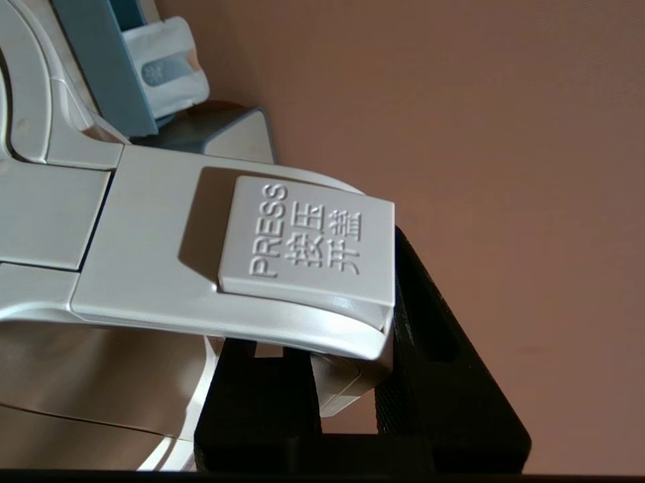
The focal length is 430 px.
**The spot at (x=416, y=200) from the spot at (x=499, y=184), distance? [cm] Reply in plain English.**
The distance from the spot at (x=416, y=200) to the spot at (x=499, y=184) is 7.8 cm.

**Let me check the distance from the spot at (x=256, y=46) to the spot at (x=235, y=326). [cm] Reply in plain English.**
distance from the spot at (x=256, y=46) to the spot at (x=235, y=326) is roughly 38.7 cm

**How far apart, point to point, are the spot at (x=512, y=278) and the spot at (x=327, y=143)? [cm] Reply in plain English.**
The distance from the spot at (x=512, y=278) to the spot at (x=327, y=143) is 23.6 cm.

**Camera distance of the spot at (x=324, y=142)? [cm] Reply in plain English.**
The spot at (x=324, y=142) lies at roughly 43.7 cm from the camera.

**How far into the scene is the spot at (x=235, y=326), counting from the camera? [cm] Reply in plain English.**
The camera is separated from the spot at (x=235, y=326) by 7.2 cm.

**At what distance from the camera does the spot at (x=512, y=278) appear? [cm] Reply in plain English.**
Looking through the camera, the spot at (x=512, y=278) is about 45.6 cm away.

